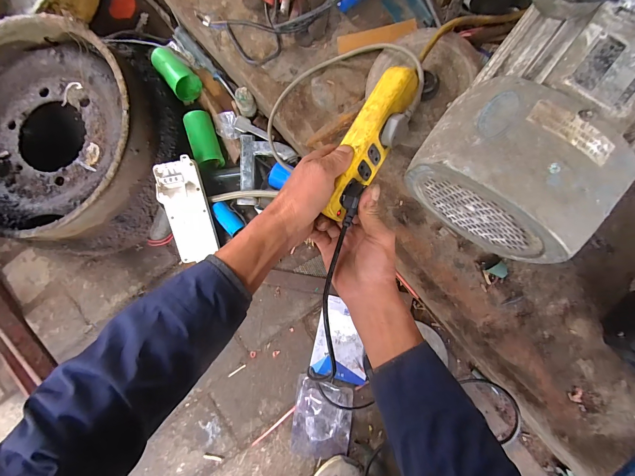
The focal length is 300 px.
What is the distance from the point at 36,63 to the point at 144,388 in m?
0.697

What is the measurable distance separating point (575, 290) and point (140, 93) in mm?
735

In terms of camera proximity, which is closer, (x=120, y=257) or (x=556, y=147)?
(x=556, y=147)

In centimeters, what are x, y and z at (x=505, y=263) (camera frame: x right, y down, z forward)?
(25.5, 3.5, 40.1)

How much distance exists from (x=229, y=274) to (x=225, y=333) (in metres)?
0.057

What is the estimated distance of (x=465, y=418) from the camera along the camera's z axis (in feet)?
0.880

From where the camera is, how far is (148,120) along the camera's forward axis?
537mm

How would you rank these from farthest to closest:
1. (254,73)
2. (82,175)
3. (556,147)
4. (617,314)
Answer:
(82,175), (254,73), (617,314), (556,147)

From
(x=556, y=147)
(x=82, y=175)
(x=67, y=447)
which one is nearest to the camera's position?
(x=67, y=447)

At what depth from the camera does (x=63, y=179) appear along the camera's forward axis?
0.556 m

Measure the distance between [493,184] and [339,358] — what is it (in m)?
0.442

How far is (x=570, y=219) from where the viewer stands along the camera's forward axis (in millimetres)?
234

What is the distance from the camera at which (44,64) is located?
561 millimetres

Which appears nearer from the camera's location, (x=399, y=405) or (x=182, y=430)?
(x=399, y=405)

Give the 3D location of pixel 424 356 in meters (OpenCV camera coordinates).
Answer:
(0.107, 0.119, 0.296)

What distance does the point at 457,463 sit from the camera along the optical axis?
0.802ft

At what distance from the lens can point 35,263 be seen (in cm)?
67.5

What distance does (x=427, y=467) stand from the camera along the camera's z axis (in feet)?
0.847

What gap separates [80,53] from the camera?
548mm

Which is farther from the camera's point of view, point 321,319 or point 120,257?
point 120,257

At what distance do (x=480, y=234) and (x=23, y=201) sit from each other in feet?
2.519

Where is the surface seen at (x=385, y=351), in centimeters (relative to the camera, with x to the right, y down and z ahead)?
(7.1, 11.7, 30.5)

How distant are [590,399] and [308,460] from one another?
1.533ft
